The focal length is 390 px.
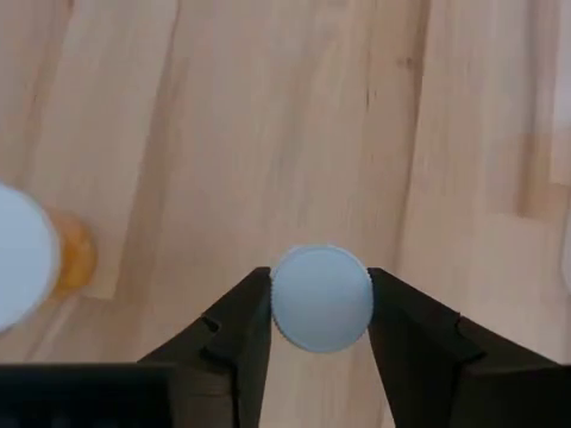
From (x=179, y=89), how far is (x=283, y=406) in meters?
0.162

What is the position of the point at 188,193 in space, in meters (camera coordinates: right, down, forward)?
(-0.046, -0.010, 0.186)

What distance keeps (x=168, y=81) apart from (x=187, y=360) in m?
0.163

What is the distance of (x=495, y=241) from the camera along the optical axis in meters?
0.221

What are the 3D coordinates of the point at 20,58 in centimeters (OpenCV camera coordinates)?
(-12.1, -7.1, 17.7)

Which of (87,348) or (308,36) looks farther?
(308,36)

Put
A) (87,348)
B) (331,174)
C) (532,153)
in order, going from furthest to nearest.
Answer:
1. (532,153)
2. (331,174)
3. (87,348)

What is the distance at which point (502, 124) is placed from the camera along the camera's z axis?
0.230 metres

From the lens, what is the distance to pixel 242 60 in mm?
199

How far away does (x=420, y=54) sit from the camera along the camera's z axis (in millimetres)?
223

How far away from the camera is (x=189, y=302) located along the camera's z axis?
0.181m

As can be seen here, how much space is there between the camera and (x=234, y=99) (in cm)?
19.6

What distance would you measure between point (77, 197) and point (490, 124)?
0.227 meters

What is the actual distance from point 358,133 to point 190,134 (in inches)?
3.45

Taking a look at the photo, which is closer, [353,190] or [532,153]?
[353,190]

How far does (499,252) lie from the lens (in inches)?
8.69

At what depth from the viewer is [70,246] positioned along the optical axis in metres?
0.146

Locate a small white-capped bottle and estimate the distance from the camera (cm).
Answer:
(320, 297), 9.6 cm
